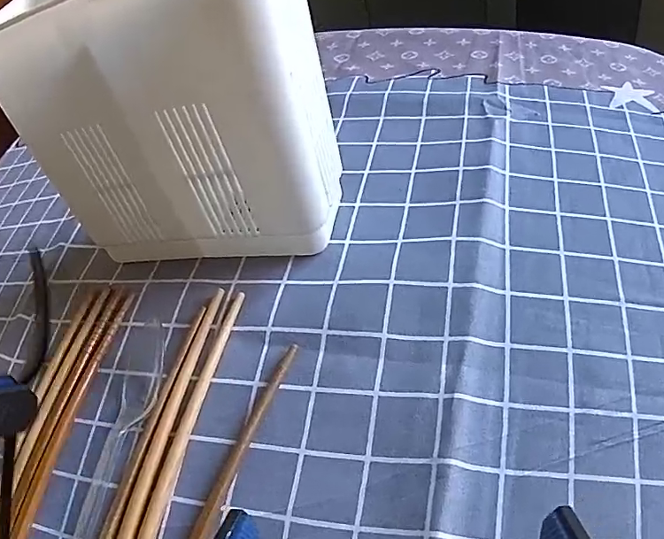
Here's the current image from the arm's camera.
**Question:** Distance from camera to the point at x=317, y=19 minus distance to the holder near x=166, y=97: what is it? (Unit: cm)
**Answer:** 150.1 cm

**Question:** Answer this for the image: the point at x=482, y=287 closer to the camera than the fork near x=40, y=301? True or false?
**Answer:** True

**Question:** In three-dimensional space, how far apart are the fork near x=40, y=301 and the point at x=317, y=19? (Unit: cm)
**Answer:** 165.0 cm

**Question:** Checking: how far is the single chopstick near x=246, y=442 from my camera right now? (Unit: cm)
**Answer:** 20.6 cm

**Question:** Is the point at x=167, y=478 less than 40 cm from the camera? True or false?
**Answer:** True

